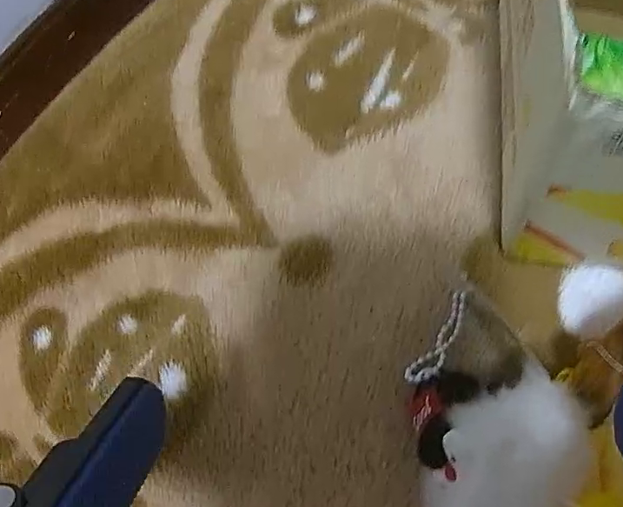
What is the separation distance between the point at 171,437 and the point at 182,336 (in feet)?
0.133

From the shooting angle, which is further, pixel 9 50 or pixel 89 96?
pixel 9 50

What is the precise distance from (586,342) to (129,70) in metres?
0.273

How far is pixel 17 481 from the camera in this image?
0.208 meters

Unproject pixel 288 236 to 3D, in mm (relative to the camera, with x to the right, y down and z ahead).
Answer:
(-10, -7, 227)

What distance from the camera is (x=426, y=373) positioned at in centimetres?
18.2

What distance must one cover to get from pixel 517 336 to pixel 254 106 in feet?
0.538

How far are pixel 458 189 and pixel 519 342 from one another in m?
0.068

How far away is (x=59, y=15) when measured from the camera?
0.904 m

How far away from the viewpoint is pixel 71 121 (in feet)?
0.918

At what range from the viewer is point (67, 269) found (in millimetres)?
246

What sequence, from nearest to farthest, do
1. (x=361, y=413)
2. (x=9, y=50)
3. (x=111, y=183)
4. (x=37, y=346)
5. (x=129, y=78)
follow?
(x=361, y=413)
(x=37, y=346)
(x=111, y=183)
(x=129, y=78)
(x=9, y=50)

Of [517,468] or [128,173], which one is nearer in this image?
[517,468]

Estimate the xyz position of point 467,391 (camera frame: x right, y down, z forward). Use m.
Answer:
(0.048, 0.044, 0.160)

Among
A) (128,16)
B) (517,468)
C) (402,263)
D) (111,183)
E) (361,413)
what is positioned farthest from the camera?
(128,16)

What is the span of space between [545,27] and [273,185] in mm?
145

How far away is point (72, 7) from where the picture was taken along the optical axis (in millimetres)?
920

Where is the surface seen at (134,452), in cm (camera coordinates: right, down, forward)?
(-3.6, 3.9, 9.8)

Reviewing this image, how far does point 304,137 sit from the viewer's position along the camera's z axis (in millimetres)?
246

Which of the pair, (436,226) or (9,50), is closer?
(436,226)

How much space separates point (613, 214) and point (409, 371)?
8.9 cm

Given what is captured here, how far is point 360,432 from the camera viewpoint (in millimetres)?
184

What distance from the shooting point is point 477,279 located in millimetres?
199
